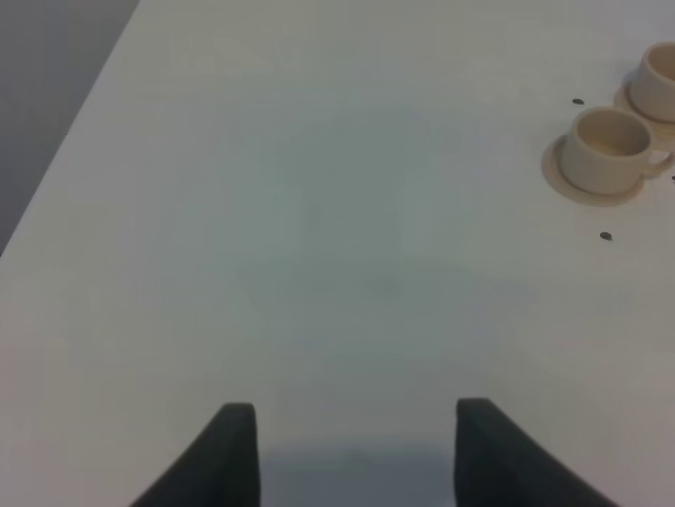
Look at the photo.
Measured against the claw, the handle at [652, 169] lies right.
